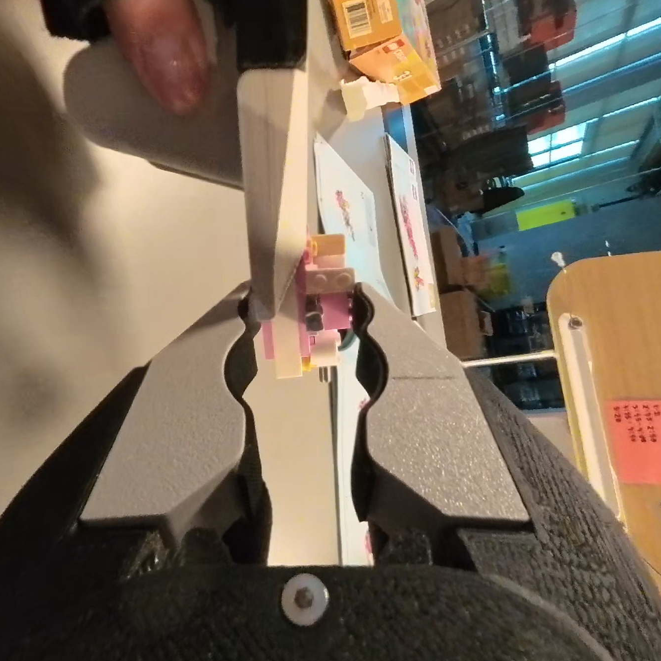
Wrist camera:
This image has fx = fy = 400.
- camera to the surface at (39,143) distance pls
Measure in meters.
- 0.130 meters
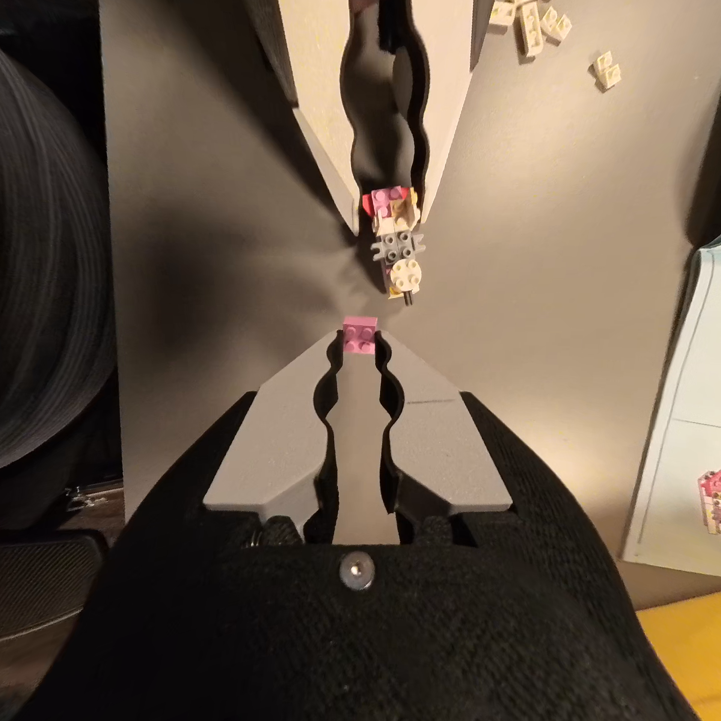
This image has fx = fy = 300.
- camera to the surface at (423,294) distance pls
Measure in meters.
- 0.183 meters
